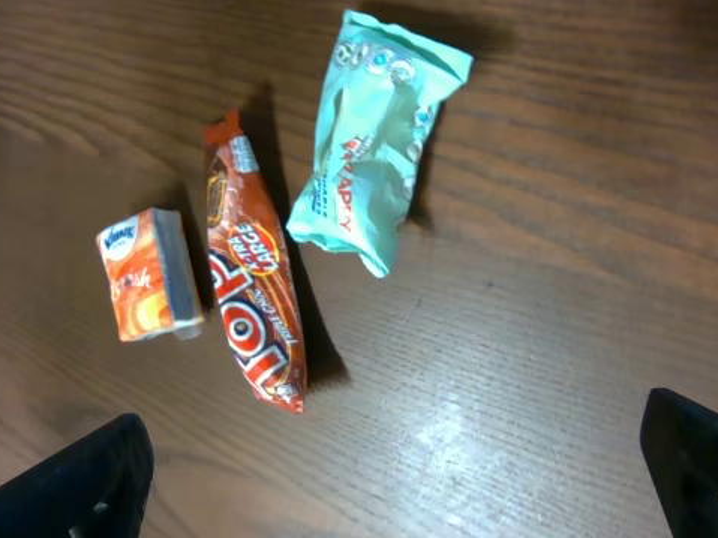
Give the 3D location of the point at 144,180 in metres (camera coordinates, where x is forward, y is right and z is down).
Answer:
(0.336, -0.145, -0.060)

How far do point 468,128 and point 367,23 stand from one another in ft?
0.227

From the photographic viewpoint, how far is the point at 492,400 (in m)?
0.245

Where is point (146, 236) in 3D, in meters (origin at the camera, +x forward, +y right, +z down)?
(0.298, -0.128, -0.020)

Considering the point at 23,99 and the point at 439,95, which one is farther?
the point at 23,99

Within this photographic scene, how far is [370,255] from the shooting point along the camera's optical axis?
222 millimetres

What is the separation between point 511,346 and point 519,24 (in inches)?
6.08

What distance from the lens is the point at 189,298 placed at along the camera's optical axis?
307 mm

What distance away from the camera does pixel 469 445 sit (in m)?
0.253

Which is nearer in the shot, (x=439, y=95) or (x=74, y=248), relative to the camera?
(x=439, y=95)

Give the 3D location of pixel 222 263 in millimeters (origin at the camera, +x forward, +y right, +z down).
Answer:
(276, -76, -3)

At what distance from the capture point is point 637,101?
8.08 inches

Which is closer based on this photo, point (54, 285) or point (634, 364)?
point (634, 364)

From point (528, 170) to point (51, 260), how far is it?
1.175ft

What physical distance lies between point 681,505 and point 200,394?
0.302 m

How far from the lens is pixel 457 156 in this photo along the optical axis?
9.52 inches

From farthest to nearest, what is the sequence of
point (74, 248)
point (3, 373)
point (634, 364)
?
point (3, 373), point (74, 248), point (634, 364)

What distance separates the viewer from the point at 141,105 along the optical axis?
331 mm

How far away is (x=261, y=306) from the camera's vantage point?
0.274 meters

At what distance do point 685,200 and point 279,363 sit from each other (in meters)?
0.210

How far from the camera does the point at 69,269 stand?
378mm

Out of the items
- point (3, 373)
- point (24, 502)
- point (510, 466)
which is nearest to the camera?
point (24, 502)

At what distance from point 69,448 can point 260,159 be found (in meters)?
0.235
